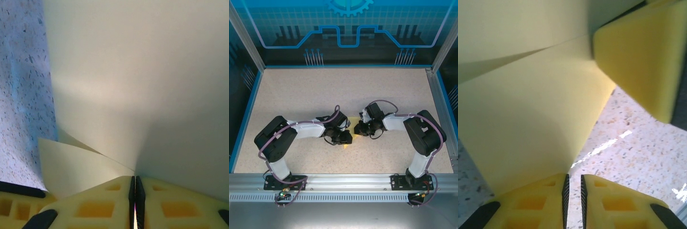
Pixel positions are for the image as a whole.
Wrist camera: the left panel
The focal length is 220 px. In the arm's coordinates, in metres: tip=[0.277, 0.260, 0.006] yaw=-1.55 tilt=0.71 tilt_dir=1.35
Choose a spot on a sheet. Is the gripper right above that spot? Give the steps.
Sheet: at (167, 68)
Going straight down, the gripper lands at: (136, 186)
Offset right in the image ≈ 0.012 m
Offset up in the image ≈ 0.050 m
Image right, in the arm's axes = (cos(yaw), sin(yaw)) = (cos(-1.55), sin(-1.55)) = (0.021, -1.000)
Image up, in the arm's axes = (-sin(yaw), cos(yaw)) = (1.000, 0.021)
Move = offset right × image right + offset up × image up = 0.012 × (0.021, -1.000) + 0.050 × (1.000, 0.021) = (0.050, -0.011) m
New position = tip + move = (0.277, 0.260) + (0.050, -0.011) = (0.327, 0.249) m
Length of the move = √(0.050² + (-0.011)²) = 0.051 m
Lined up (within 0.02 m)? 0.051 ≥ 0.02, so no
